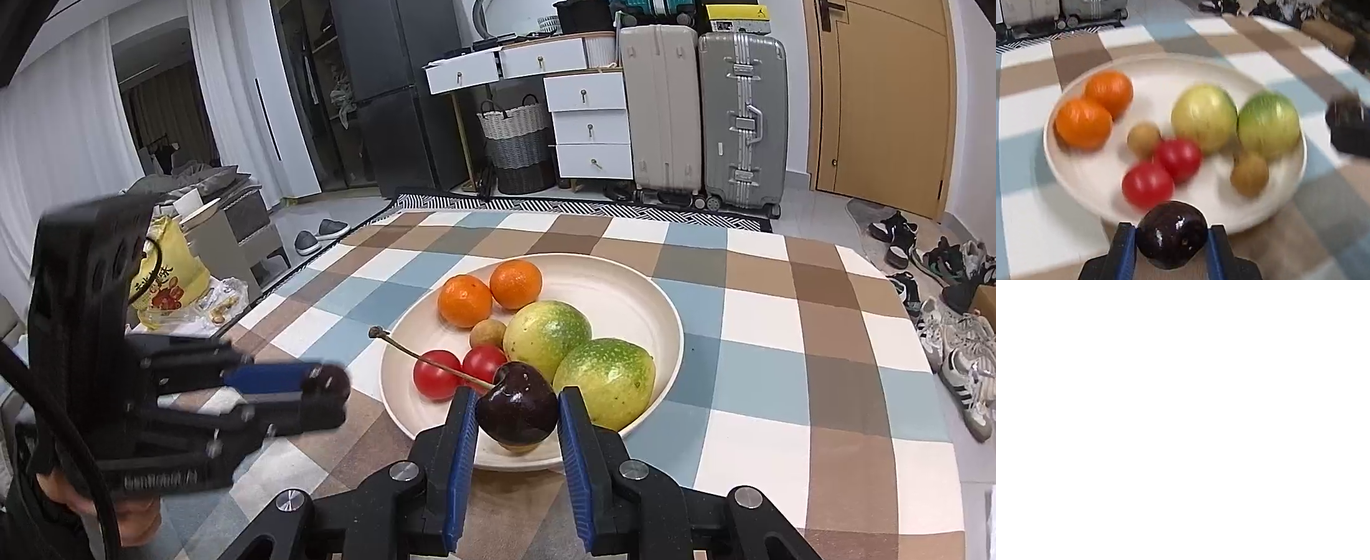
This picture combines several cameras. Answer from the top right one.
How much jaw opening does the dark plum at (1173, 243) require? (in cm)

2.9 cm

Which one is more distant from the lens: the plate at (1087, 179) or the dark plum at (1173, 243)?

The plate

